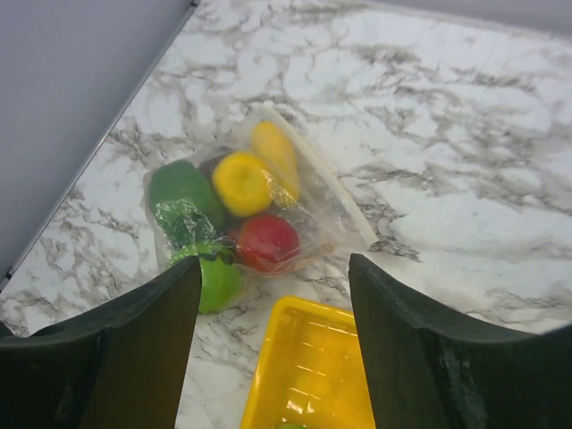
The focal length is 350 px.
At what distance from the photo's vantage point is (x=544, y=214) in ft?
1.224

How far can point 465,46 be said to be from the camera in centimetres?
46.6

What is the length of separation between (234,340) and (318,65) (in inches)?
16.02

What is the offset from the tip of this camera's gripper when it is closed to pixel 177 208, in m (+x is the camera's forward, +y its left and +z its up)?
(0.200, 0.105, 0.027)

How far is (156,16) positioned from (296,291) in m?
0.587

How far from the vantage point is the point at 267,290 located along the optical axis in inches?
17.23

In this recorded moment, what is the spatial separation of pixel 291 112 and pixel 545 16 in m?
0.337

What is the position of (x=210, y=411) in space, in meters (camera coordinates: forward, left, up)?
(0.411, 0.092, -0.230)

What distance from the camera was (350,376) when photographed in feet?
1.232

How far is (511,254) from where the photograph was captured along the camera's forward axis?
37.1cm

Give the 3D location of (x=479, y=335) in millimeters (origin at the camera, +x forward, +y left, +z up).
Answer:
(64, -35, -22)

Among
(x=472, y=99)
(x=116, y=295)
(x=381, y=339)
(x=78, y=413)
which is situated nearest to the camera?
(x=78, y=413)

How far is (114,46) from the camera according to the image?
24.29 inches

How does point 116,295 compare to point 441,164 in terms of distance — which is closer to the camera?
point 441,164

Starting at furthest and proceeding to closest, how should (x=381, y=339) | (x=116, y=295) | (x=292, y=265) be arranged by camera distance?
(x=116, y=295) > (x=292, y=265) > (x=381, y=339)

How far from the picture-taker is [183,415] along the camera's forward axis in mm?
418

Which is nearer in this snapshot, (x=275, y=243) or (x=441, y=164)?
(x=275, y=243)

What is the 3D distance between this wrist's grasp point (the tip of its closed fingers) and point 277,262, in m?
0.224

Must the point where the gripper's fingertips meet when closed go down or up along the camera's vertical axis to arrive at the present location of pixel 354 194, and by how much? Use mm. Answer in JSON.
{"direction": "up", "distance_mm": 47}

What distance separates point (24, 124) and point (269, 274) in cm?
48.0

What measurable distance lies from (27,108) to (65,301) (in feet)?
1.011

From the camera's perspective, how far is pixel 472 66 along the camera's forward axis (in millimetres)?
453

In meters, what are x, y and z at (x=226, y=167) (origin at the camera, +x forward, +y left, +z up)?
(0.376, 0.066, 0.052)

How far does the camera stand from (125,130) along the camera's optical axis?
23.79 inches

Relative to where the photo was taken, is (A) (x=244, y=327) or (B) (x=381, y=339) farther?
(A) (x=244, y=327)

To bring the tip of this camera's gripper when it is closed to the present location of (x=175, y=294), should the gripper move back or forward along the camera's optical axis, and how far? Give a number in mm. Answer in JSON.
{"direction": "back", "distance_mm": 35}

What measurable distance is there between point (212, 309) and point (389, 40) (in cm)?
44.1
